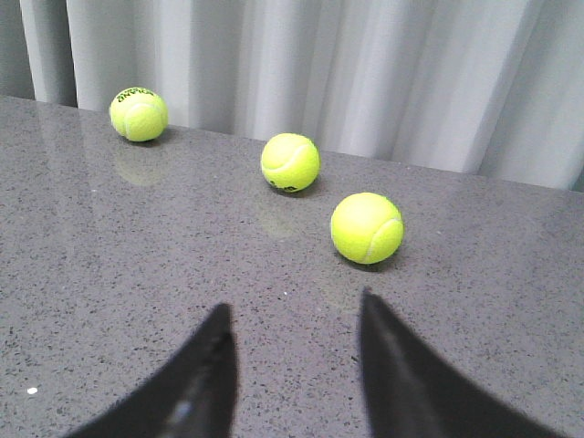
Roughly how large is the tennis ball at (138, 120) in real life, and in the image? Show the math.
Physical span: about 6.4 cm
Edge pixels: (138, 88), (138, 140)
Span in pixels = 140 - 88 = 52 px
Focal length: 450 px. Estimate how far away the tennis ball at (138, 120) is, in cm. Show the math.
Distance from the camera = focal length * physical span / span in pixels = 450 * 6.4 / 52 = 55.4 cm
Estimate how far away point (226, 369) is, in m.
0.085
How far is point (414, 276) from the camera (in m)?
0.425
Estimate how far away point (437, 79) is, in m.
0.613
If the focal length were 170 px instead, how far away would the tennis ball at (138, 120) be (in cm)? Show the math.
Distance from the camera = focal length * physical span / span in pixels = 170 * 6.4 / 52 = 20.9 cm
